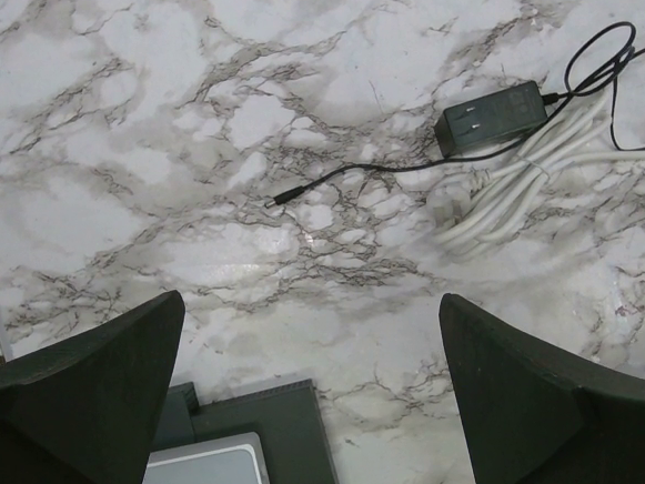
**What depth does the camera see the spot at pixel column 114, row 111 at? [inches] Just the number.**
15.0

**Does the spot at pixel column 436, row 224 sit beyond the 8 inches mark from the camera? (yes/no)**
Yes.

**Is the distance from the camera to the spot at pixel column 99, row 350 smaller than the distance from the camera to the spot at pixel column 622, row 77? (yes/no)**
Yes.

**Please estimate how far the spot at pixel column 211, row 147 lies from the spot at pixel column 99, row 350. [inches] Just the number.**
12.0

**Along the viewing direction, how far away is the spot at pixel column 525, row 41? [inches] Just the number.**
14.5

